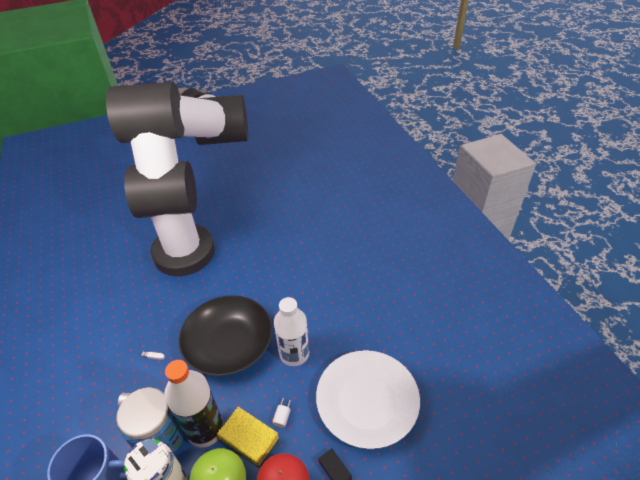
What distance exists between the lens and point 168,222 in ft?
3.21

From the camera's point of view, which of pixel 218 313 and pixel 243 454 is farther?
pixel 218 313

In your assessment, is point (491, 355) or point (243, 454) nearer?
point (243, 454)

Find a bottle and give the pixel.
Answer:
(291,333)

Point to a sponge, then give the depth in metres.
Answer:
(248, 436), 0.785 metres

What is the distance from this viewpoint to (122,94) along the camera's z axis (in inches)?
34.03

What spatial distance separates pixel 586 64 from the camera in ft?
10.48

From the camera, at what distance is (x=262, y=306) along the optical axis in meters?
0.96

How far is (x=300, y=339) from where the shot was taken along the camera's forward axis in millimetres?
845

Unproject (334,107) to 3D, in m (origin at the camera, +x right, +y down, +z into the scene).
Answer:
(0.046, -0.418, 1.524)

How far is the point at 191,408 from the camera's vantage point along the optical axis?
70.3 cm

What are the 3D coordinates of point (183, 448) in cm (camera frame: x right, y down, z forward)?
(-22.7, 34.6, 80.2)

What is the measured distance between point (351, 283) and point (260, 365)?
10.31 inches

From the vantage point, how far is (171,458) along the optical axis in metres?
0.69

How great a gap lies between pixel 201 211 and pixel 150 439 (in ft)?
2.05

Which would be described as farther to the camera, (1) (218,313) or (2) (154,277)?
(2) (154,277)

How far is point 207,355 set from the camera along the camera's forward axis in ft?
3.01

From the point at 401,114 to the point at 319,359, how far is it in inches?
87.21

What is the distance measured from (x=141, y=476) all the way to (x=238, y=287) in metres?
0.44
